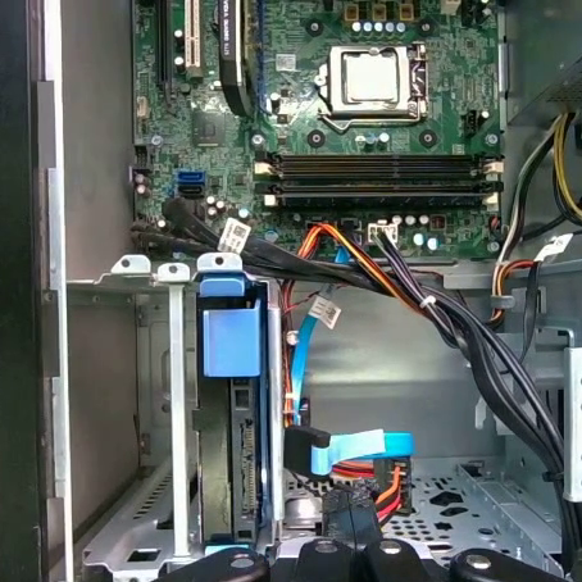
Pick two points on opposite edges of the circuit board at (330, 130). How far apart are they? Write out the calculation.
Actual size ≈ 24.4 cm
Edge pixels: (135, 130), (499, 130)
Apparent size = 499 - 135 = 364 px
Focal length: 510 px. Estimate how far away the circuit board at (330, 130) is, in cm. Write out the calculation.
Distance = focal length * actual size / apparent size = 510 * 24.4 / 364 = 34.2 cm
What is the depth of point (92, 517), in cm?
24.0
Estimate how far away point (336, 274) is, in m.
0.28
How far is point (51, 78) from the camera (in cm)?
18.3
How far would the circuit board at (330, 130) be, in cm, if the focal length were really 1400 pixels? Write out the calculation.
Distance = focal length * actual size / apparent size = 1400 * 24.4 / 364 = 93.8 cm
